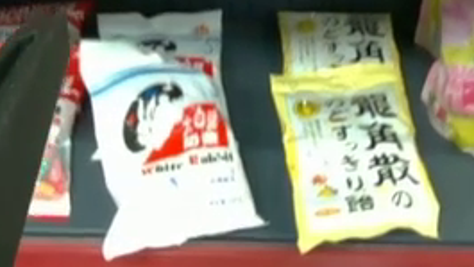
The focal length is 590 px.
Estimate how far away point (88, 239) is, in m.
0.48
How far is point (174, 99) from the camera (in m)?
0.51
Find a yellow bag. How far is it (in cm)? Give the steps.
Pixel: (346, 149)
Edge pixels: (289, 167), (415, 145)
Span in pixels = sqrt((415 - 289)^2 + (167 - 145)^2) = 128 px
Physical span ≈ 11.4 cm
Depth = focal length * physical span / span in pixels = 590 * 11.4 / 128 = 52.5 cm
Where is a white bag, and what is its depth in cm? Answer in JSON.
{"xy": [158, 140], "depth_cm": 50.0}
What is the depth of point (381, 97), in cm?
55.6
